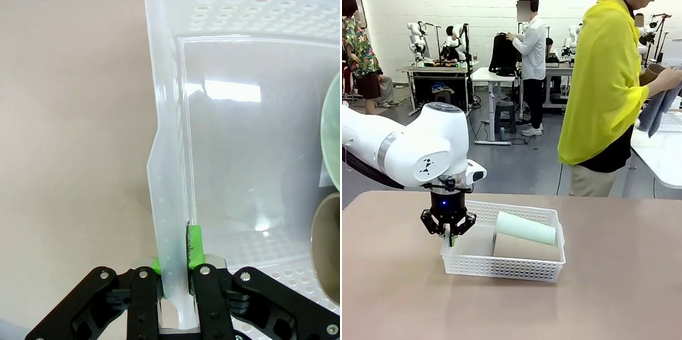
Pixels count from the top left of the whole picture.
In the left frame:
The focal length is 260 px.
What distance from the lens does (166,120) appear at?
11.0 centimetres

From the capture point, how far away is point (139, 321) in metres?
0.079

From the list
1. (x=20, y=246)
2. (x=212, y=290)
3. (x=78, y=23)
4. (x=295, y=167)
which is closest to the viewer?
(x=212, y=290)

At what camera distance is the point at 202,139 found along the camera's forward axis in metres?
0.198

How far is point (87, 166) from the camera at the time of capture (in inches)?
8.55

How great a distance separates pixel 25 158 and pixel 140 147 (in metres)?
0.118

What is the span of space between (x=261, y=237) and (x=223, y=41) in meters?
0.172

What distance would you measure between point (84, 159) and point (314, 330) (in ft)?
0.673

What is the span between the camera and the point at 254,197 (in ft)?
0.696

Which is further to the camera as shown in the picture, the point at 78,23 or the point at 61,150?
the point at 61,150

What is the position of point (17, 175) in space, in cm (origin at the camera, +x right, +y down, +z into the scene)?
(-15.6, 0.6, 23.0)

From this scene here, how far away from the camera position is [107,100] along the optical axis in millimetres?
197

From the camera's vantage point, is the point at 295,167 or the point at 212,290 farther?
the point at 295,167

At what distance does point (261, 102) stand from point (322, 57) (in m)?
0.068

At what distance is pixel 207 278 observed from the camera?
0.324 ft

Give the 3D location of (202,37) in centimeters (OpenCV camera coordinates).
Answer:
(2.3, -9.8, 17.1)

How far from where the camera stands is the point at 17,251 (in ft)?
0.874
